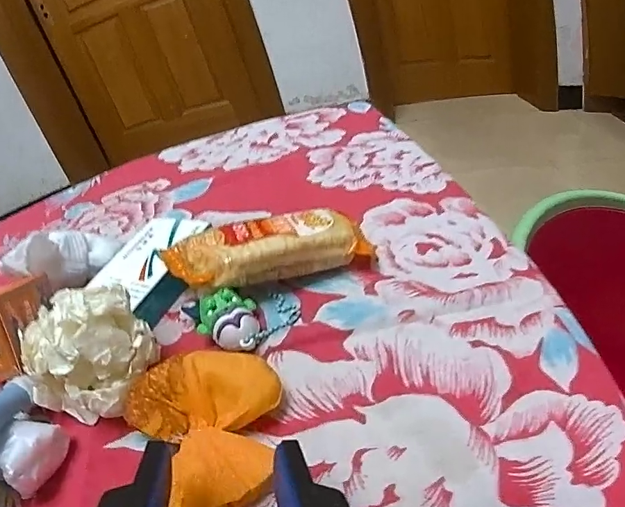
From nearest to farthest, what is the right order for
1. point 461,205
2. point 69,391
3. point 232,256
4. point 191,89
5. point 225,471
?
1. point 225,471
2. point 69,391
3. point 232,256
4. point 461,205
5. point 191,89

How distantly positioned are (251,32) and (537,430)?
5.402 ft

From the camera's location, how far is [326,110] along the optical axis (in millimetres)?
426

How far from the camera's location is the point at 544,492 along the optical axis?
4.51 inches

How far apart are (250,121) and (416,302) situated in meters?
1.828

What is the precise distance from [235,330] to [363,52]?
167.0 cm

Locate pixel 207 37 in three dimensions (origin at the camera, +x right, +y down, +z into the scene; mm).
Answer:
(-386, -943, 1626)

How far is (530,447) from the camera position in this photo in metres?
0.129

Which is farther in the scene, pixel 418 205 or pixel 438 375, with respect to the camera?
pixel 418 205

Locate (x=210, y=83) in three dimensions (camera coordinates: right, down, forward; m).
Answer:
(-0.409, -0.777, 1.773)

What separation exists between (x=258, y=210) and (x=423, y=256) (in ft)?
0.388

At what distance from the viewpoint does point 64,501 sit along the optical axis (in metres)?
0.134

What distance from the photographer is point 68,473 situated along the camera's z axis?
0.146 m

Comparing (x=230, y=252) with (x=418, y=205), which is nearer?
(x=230, y=252)

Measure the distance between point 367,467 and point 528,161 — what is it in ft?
5.115

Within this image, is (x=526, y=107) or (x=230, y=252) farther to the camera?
(x=526, y=107)

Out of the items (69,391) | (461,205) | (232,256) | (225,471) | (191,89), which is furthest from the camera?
(191,89)

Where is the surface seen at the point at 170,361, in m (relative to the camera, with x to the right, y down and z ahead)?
(-0.055, 0.042, 0.156)

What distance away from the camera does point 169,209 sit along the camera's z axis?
0.316 meters

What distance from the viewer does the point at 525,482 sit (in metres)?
0.119

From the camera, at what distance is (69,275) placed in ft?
0.735

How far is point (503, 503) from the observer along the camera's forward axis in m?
0.115

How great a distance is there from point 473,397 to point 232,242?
0.417 ft
